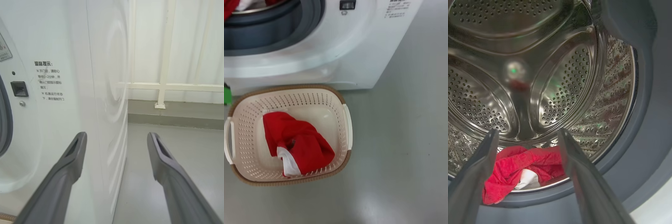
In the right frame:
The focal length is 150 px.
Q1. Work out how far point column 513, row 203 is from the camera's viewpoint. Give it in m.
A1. 0.229 meters

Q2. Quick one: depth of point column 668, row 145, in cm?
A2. 14.2 centimeters

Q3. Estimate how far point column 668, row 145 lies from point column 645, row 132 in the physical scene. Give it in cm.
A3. 2.3 centimeters

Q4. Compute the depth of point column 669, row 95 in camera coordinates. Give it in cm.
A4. 13.3 centimeters

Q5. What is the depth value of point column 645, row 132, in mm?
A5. 162 millimeters

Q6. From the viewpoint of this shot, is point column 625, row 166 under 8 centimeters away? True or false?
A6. false

